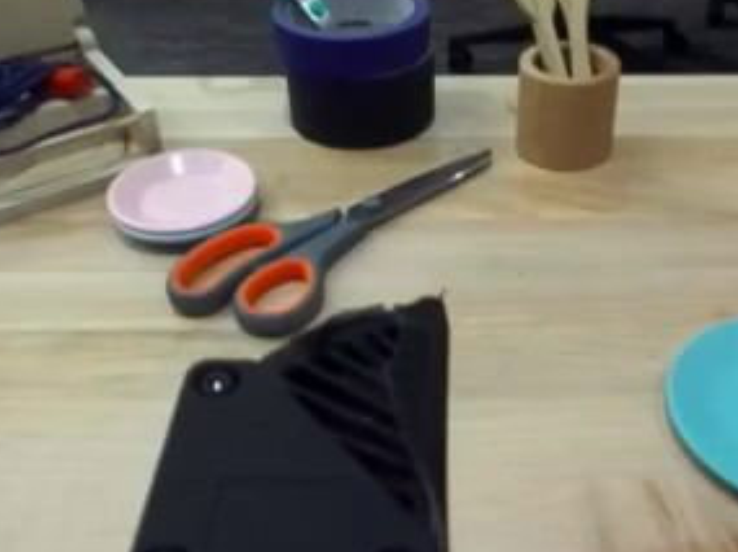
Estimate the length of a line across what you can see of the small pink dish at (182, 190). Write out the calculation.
Physical size ≈ 8.0 cm
Opposite edges: (106, 199), (256, 183)
Size in the image = sqrt((256 - 106)^2 + (199 - 183)^2) = 151 px
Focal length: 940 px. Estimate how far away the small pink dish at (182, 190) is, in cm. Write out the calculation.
Distance from the camera = focal length * physical size / size in the image = 940 * 8.0 / 151 = 49.8 cm
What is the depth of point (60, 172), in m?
0.55
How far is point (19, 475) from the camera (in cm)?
37.6
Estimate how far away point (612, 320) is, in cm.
45.1
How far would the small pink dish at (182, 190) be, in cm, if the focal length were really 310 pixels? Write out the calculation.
Distance from the camera = focal length * physical size / size in the image = 310 * 8.0 / 151 = 16.4 cm
